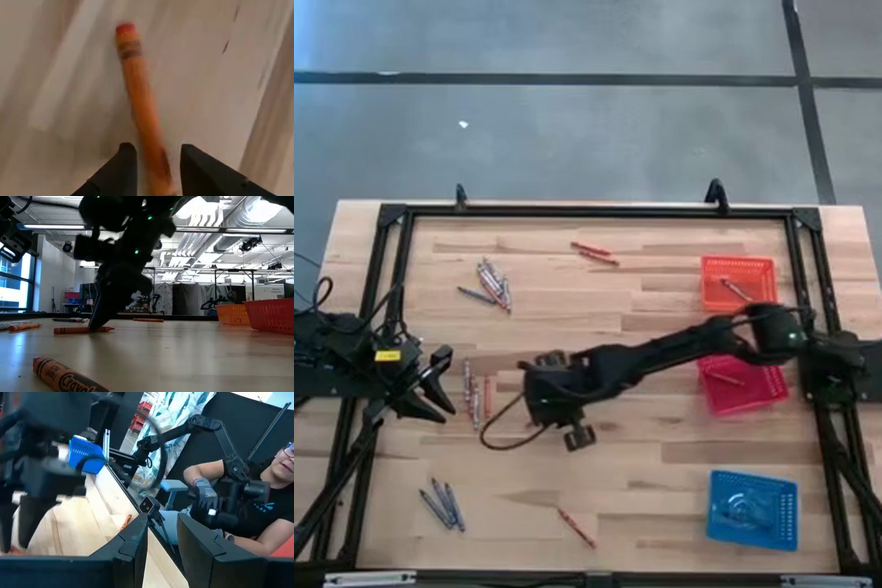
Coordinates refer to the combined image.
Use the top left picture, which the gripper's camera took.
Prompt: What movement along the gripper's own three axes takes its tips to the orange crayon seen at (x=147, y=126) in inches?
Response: Left by 0.2 inches, up by 0.4 inches, forward by 0.1 inches

